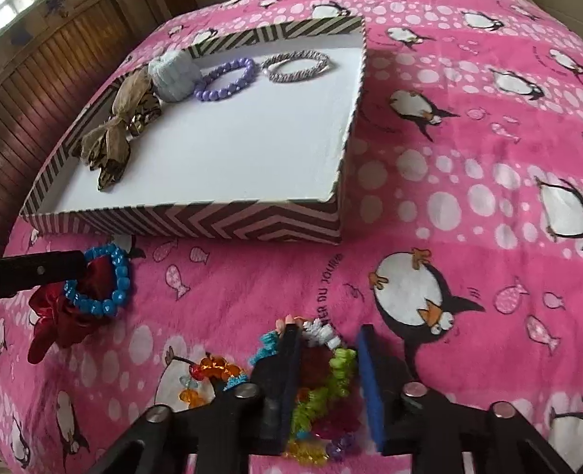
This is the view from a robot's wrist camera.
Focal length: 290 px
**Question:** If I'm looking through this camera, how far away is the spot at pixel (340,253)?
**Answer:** 0.141m

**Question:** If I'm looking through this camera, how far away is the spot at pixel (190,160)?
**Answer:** 0.207m

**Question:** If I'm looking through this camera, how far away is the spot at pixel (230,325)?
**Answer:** 0.136m

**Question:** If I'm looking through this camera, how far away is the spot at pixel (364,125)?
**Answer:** 0.182m

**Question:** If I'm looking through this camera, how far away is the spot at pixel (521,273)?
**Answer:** 0.110m

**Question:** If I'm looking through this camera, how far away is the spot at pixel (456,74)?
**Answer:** 0.196m

